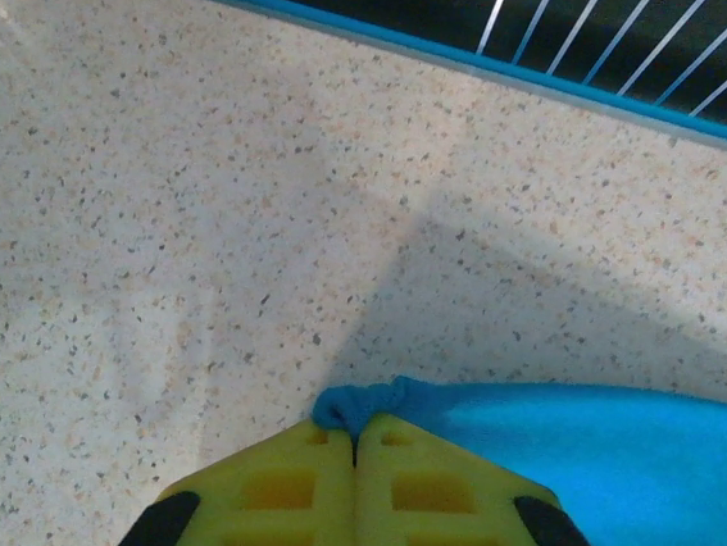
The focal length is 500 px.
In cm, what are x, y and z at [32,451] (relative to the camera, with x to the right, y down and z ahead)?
(-12.2, 6.6, 18.1)

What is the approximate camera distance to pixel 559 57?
23.8 cm

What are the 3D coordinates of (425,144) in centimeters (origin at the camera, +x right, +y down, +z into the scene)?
(2.8, -5.8, 22.4)

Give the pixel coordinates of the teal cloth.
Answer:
(367,404)

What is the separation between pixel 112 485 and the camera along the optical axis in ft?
0.589

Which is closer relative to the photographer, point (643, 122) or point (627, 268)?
point (627, 268)

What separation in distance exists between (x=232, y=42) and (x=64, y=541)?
21.8cm

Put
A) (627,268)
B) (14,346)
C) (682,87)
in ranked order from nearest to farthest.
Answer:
(14,346), (627,268), (682,87)

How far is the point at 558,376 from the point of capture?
0.655 feet

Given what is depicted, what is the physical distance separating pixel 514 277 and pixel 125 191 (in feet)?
0.557

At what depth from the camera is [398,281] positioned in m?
0.207

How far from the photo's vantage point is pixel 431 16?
0.237 m

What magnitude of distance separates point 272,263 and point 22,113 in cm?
13.6

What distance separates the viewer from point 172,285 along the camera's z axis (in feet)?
0.658

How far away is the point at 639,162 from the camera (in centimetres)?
22.8

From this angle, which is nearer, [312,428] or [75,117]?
[312,428]

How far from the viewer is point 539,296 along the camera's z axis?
0.683ft

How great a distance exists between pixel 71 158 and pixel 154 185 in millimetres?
40
